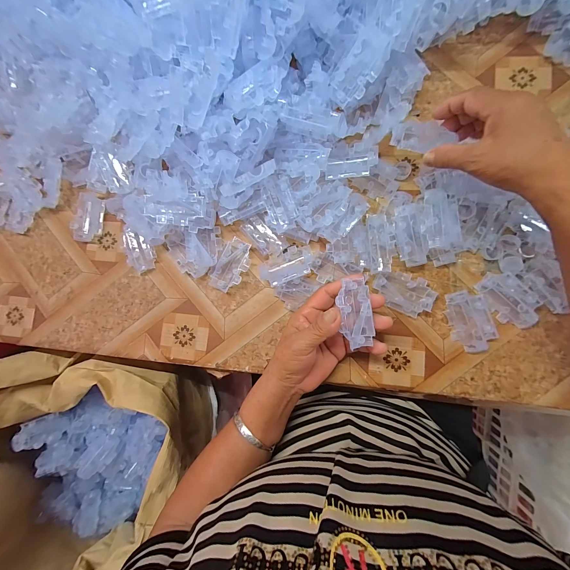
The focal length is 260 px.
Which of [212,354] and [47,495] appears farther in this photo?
[47,495]

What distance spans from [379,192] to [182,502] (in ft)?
1.367

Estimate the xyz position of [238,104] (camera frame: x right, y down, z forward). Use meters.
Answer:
(-0.049, -0.193, 0.276)

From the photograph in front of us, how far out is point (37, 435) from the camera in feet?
1.415

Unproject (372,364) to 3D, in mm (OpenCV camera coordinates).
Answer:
(104, 94, 309)

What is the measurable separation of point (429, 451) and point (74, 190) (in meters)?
0.586

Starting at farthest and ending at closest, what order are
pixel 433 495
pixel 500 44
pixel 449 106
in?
pixel 500 44, pixel 449 106, pixel 433 495

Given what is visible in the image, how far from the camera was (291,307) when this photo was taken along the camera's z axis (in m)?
0.318

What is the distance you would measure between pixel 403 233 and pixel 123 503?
2.341 feet

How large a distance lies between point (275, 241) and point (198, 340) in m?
0.162

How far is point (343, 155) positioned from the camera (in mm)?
320

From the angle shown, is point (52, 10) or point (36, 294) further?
point (36, 294)

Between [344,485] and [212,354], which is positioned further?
[212,354]

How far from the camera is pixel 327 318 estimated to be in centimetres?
24.2

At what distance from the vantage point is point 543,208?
0.697ft

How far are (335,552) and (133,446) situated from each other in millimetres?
458

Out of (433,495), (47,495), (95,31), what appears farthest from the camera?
(47,495)

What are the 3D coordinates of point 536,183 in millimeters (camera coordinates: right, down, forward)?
(201, -81, 207)

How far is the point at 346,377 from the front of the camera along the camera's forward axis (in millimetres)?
310

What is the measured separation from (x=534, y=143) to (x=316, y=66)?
0.692 feet

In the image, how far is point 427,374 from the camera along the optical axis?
0.301 meters

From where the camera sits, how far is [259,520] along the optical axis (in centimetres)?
18.6

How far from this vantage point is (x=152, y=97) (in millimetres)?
294
